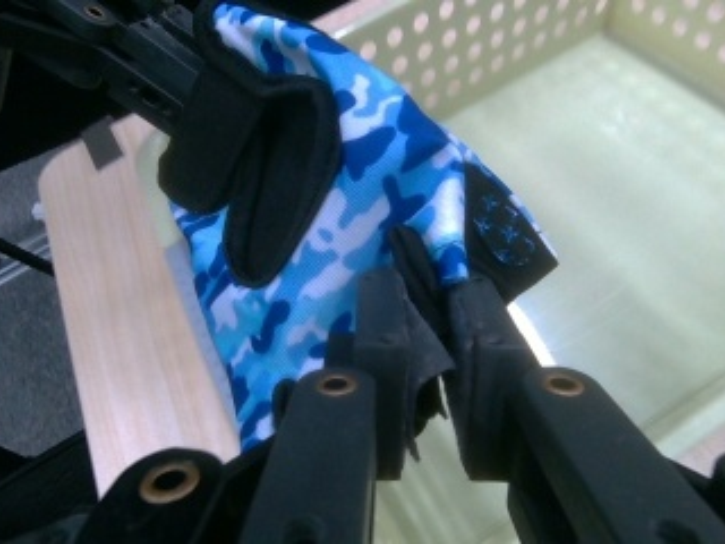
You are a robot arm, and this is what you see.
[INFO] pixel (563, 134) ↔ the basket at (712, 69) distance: 0.082 m
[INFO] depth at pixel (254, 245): 0.142 m
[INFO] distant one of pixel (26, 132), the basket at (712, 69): pixel (26, 132)
